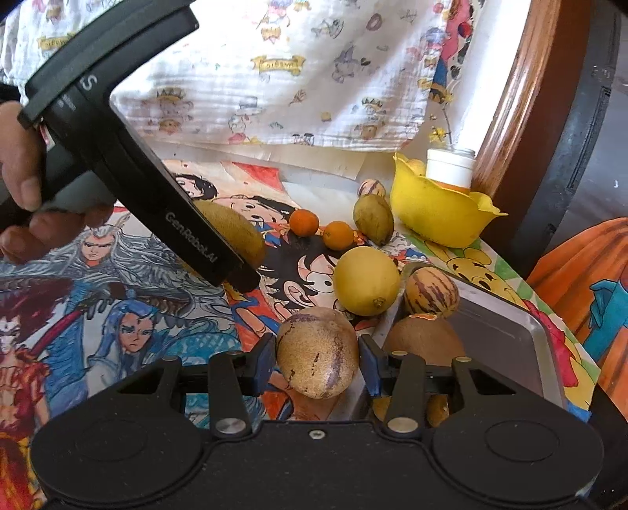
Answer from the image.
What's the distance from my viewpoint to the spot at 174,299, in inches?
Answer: Estimated at 7.4 in.
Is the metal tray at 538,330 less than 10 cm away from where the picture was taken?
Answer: nope
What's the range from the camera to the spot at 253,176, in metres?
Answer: 0.425 m, roughly.
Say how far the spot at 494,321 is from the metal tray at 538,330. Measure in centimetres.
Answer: About 6.7 cm apart.
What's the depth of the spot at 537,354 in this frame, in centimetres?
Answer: Somewhere near 24.8 cm.
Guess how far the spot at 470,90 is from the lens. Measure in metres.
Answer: 0.481 m from the camera.
